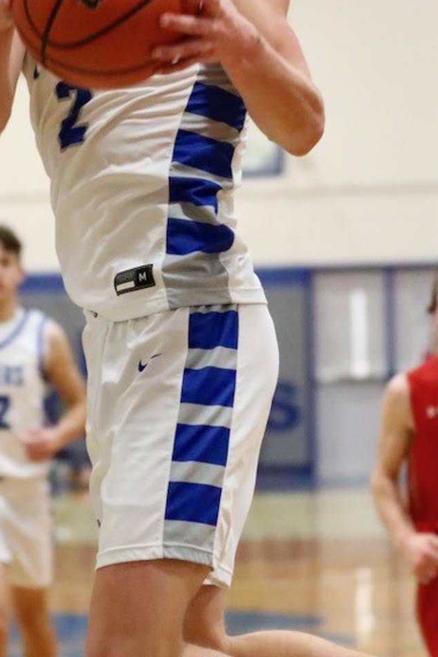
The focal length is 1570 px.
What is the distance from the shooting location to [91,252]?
2891mm

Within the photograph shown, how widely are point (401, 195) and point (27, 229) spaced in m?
3.79

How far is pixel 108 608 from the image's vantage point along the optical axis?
8.99ft

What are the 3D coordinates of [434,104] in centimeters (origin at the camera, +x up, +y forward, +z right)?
(225, 1575, 217)

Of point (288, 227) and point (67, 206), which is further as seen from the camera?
point (288, 227)

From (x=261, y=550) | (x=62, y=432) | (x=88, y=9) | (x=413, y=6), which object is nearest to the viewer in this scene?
(x=88, y=9)

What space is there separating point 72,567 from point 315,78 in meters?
6.76

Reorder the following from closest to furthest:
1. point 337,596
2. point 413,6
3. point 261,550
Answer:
point 337,596
point 261,550
point 413,6

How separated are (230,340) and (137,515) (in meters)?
0.36

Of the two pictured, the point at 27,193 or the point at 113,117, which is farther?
the point at 27,193

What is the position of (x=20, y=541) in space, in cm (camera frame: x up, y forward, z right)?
(-76, 560, -71)

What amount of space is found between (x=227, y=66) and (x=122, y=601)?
93 centimetres

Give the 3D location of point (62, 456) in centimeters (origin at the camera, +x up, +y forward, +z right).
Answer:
(-123, 1513, -151)

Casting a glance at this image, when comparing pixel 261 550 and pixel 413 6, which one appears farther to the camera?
pixel 413 6

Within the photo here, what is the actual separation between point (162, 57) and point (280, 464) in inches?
534

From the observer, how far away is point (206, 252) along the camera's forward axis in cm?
284

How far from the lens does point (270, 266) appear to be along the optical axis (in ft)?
51.6

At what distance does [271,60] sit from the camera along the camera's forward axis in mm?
2624

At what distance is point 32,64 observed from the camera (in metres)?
3.03

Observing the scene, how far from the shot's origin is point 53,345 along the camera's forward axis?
240 inches

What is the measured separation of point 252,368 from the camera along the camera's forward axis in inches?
113

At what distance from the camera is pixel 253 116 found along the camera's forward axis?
2753 millimetres

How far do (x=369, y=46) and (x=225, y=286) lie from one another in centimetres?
1326
